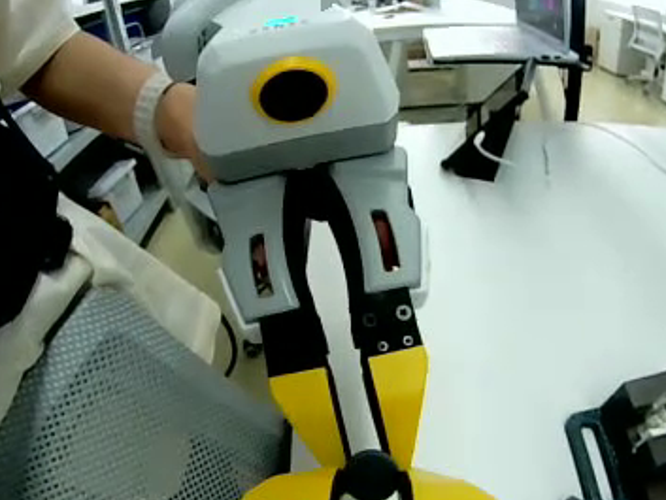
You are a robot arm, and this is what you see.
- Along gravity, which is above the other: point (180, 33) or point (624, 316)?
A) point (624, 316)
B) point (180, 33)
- B
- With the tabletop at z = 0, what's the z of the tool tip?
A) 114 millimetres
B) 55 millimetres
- A
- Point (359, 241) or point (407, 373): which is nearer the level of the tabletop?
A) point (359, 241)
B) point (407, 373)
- B
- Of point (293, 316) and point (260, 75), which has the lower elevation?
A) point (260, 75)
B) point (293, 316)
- B
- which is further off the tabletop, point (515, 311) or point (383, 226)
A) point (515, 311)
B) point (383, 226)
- B
